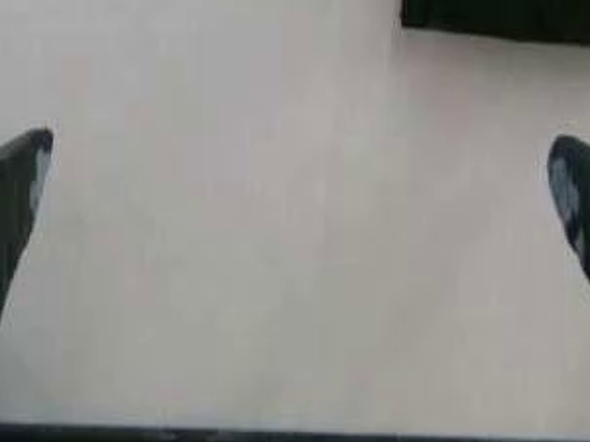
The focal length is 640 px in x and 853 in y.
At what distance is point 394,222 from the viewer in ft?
1.998

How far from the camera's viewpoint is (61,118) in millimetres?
542

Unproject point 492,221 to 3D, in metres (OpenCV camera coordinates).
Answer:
(0.185, -0.001, 0.615)

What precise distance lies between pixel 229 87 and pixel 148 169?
0.315ft

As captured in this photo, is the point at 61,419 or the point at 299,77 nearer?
the point at 299,77

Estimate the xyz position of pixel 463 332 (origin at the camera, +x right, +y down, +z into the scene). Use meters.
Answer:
(0.170, 0.084, 0.667)

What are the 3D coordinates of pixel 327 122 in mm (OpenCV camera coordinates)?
(29, -65, 562)

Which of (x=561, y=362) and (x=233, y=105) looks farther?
(x=561, y=362)

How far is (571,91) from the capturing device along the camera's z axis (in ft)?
1.857

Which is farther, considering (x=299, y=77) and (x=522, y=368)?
(x=522, y=368)

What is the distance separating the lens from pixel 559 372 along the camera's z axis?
69.6cm

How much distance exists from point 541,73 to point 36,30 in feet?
1.415

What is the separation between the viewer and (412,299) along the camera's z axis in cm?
64.6

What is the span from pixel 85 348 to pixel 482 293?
1.319ft

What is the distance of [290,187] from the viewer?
23.06 inches

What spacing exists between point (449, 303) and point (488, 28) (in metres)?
0.230

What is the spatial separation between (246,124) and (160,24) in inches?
3.94

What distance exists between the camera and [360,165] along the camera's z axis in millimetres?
582

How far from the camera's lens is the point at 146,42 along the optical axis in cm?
52.0

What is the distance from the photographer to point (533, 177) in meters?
0.599

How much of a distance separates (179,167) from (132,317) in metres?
0.139
